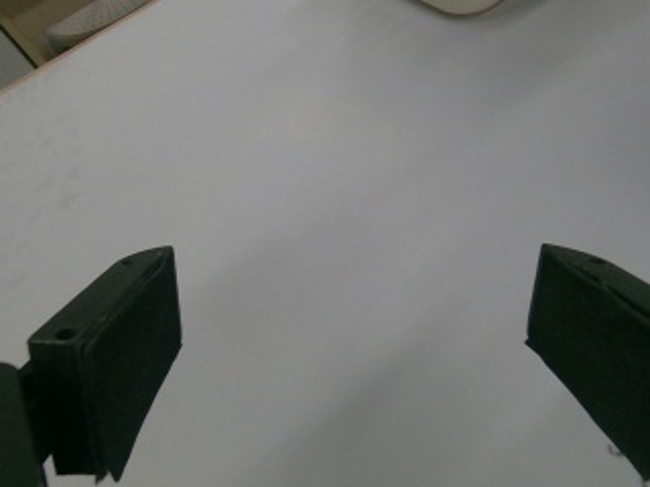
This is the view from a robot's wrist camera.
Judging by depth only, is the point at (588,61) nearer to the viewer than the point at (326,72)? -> Yes.
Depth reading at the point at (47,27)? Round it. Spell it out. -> One hundred fifteen centimetres.
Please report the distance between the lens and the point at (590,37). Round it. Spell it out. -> Twenty-three centimetres.
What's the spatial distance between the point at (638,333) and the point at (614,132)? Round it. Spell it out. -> Fifteen centimetres.
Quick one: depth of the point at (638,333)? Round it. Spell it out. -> Seven centimetres.
